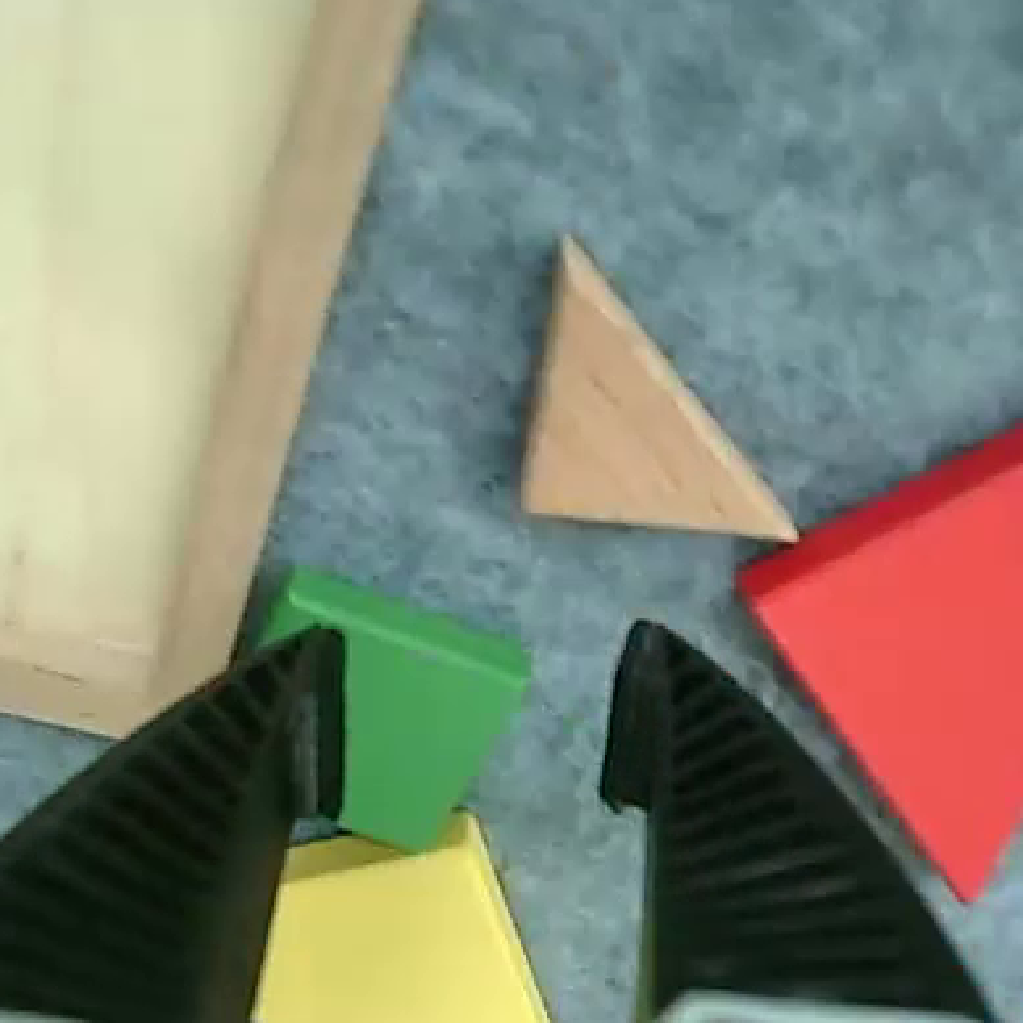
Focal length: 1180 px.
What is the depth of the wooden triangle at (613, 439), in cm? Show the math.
True span ≈ 2.4 cm
Edges: (524, 509), (684, 385)
Span in the image = √((684 - 524)² + (509 - 385)²) = 202 px
Depth = focal length × true span / span in the image = 1180 × 2.4 / 202 = 14.0 cm
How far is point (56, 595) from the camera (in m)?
0.159
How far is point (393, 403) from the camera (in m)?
0.148
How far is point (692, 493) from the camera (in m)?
0.142
